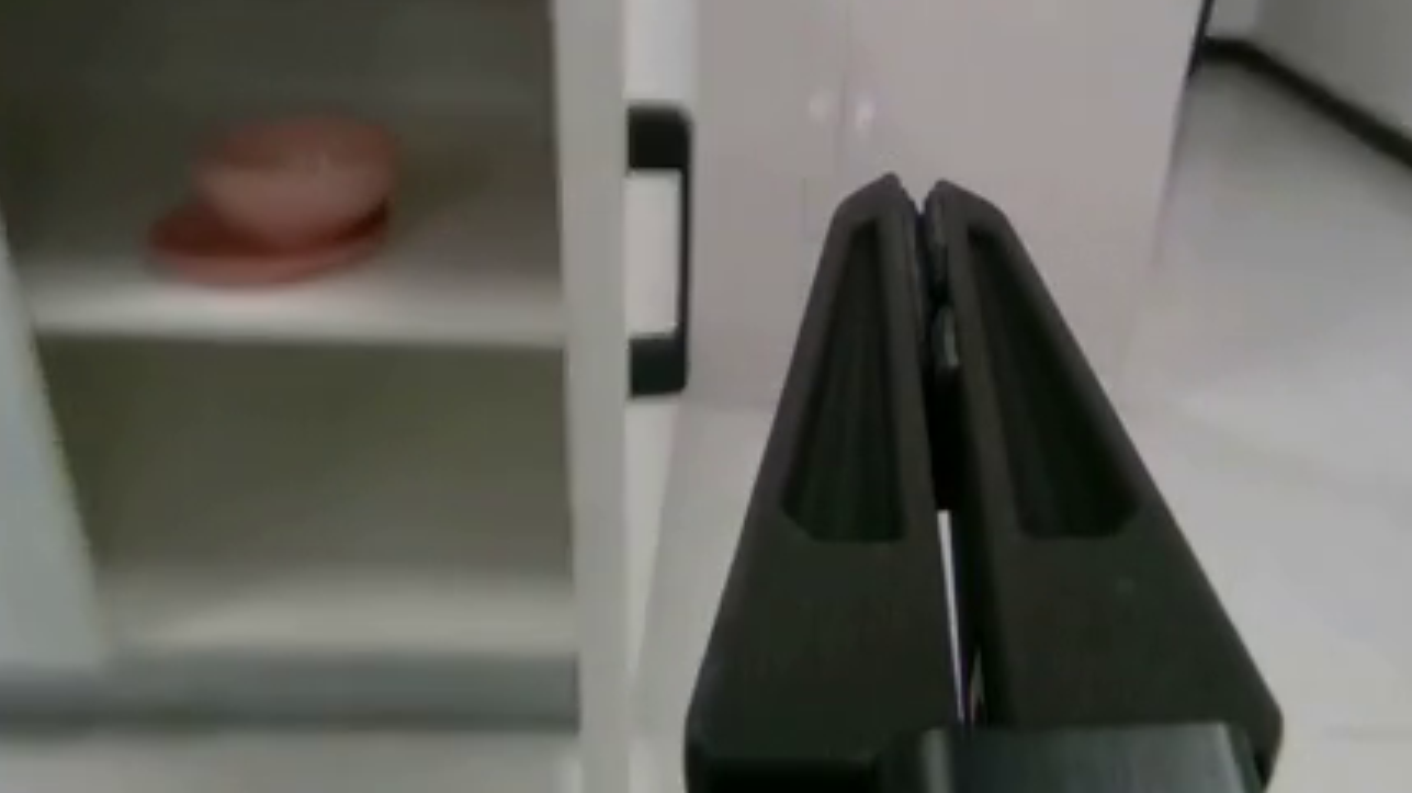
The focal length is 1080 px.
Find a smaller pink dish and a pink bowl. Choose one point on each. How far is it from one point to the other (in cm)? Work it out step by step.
Smaller pink dish: at (202, 248), depth ~ 76.2 cm
Pink bowl: at (297, 176), depth ~ 77.1 cm
Gap in the image plane ~ 8.3 cm
Depth gap = 77.1 - 76.2 = 0.9 cm
Straight-line distance = sqrt(gap in the image plane**2 + depth gap**2) = sqrt(8.3**2 + 0.9**2) = 8.3 cm
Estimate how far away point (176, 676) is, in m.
0.90
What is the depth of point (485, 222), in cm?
82.4
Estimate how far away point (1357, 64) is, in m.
2.33
